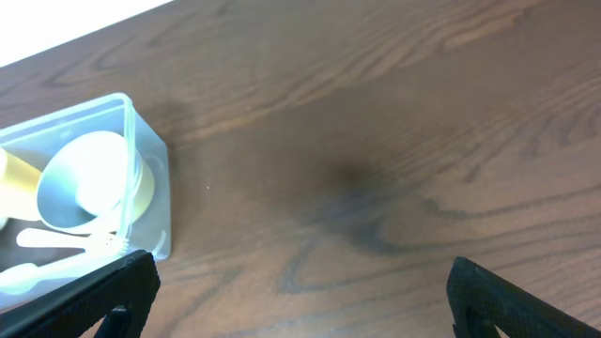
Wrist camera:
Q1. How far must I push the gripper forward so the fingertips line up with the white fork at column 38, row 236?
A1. The forward distance from the fingertips along the gripper's pointing direction to the white fork at column 38, row 236 is 9.3 in.

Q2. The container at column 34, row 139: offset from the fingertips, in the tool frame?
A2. In the gripper's own frame, the offset from the fingertips to the container at column 34, row 139 is 12.4 in left, 1.8 in down and 10.4 in forward.

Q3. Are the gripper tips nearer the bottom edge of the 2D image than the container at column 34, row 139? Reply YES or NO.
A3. YES.

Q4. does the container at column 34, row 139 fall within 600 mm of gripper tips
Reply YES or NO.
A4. YES.

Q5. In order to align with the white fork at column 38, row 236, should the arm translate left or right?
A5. To line up with the white fork at column 38, row 236, the gripper must shift left.

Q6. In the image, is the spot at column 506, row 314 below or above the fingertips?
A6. The spot at column 506, row 314 appears below the fingertips in the image.

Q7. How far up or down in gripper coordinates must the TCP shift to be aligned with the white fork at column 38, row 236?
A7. The gripper's vertical error to the white fork at column 38, row 236, expressed in its own frame, is 6.5 in down.

